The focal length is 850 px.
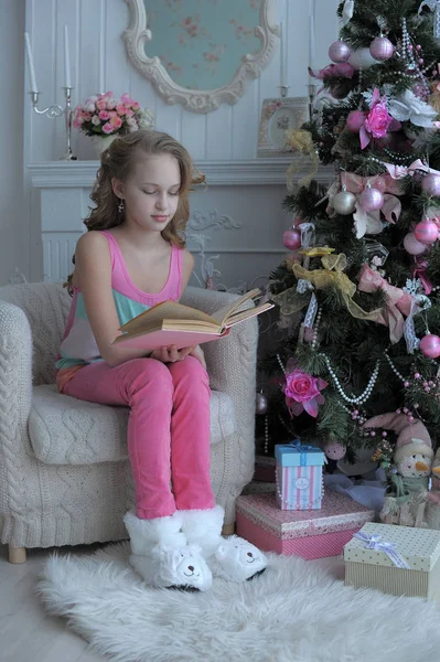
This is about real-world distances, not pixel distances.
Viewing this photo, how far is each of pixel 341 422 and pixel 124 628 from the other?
913mm

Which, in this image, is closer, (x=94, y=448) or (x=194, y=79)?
(x=94, y=448)

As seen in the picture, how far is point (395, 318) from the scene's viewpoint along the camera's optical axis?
7.43ft

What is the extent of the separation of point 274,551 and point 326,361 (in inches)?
20.8

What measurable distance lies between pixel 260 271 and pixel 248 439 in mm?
938

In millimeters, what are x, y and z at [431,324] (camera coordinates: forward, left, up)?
(2254, -561, 16)

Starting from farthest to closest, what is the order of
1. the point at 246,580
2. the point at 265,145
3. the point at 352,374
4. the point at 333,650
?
the point at 265,145
the point at 352,374
the point at 246,580
the point at 333,650

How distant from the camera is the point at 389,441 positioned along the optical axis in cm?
240

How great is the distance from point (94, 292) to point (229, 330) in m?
0.35

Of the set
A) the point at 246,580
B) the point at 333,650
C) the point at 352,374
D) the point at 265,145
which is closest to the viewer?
the point at 333,650

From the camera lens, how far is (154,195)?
219cm

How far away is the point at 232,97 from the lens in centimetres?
310

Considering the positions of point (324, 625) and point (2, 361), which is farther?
point (2, 361)

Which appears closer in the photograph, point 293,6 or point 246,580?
point 246,580

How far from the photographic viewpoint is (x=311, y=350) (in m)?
2.30

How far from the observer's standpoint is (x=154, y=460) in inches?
75.3

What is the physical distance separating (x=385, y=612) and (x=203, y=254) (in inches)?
64.8

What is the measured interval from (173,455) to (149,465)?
8 centimetres

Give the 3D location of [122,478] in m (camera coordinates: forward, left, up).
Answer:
(2.14, 0.24, -0.37)

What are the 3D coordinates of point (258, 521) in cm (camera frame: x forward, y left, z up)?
(219, -10, -49)

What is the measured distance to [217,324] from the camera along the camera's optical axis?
182 cm

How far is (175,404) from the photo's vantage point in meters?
2.00

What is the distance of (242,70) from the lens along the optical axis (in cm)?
307
